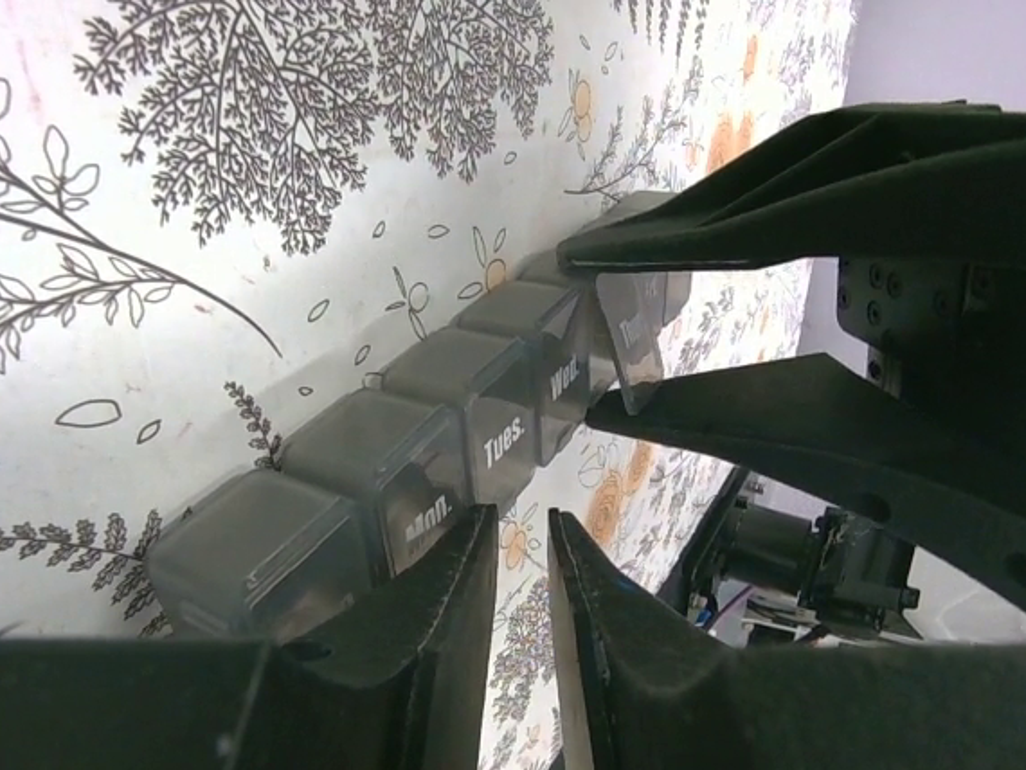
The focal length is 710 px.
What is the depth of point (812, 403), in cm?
18.2
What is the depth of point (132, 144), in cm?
9.1
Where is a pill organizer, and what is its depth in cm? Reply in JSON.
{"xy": [269, 556], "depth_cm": 9.9}
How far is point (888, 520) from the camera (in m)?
0.159
